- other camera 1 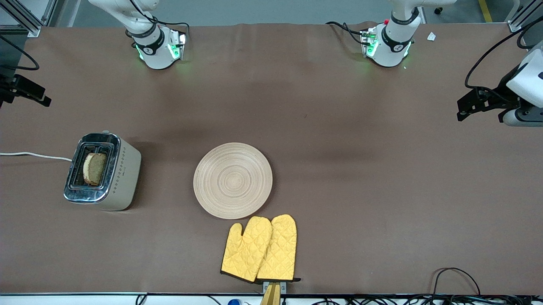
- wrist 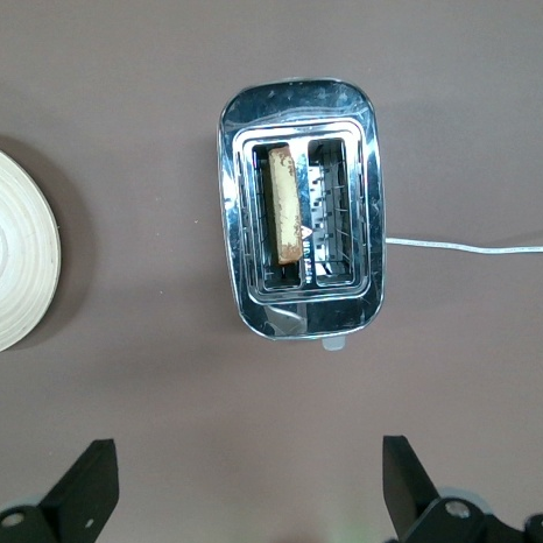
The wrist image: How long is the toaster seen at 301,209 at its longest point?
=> I'd put the toaster seen at 301,209 at 24.4 cm.
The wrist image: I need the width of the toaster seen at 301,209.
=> Somewhere near 15.3 cm.
